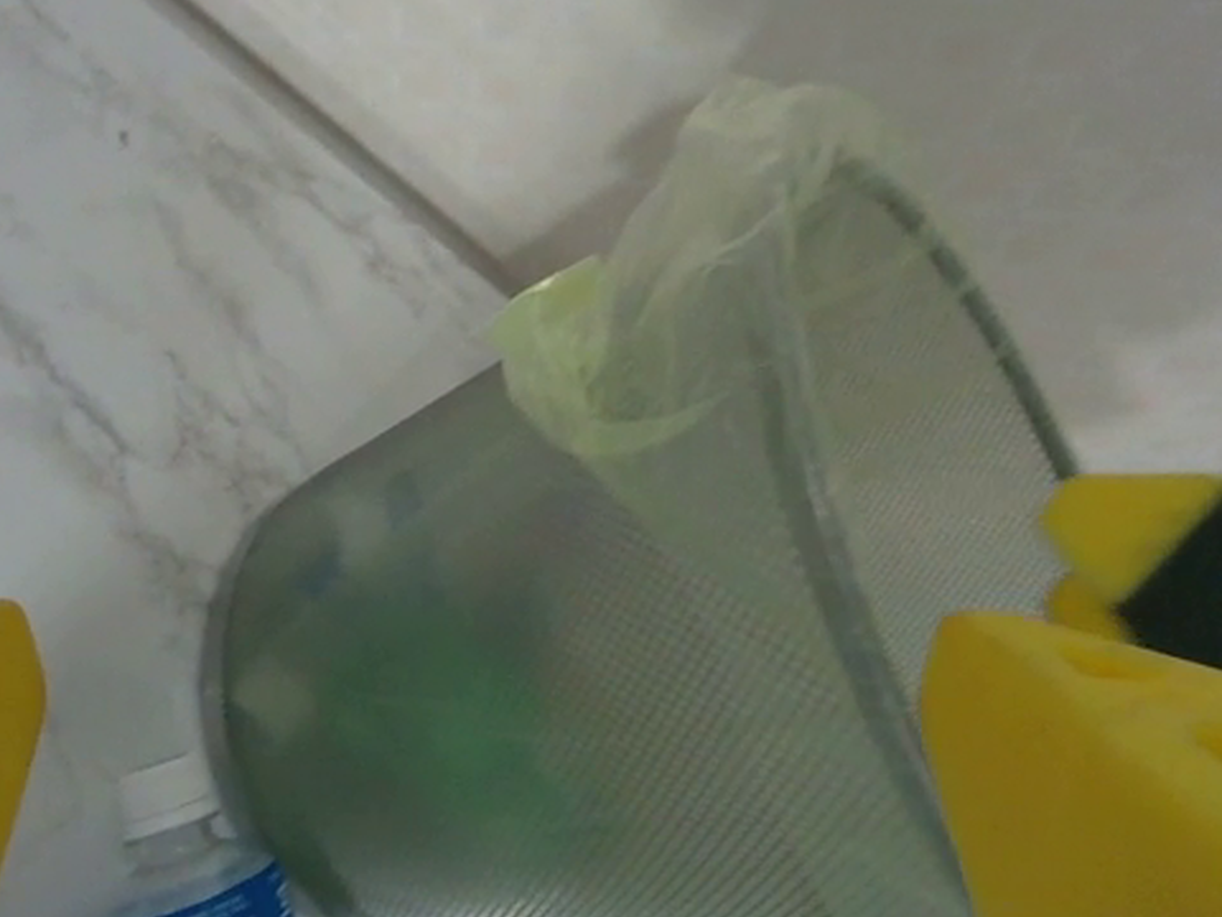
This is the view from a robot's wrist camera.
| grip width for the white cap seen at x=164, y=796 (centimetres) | 2.1 |
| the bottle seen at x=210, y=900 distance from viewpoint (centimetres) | 31.3 |
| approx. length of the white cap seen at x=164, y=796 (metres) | 0.030 |
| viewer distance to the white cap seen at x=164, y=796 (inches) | 13.0 |
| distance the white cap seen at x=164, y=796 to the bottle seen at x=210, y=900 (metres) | 0.037 |
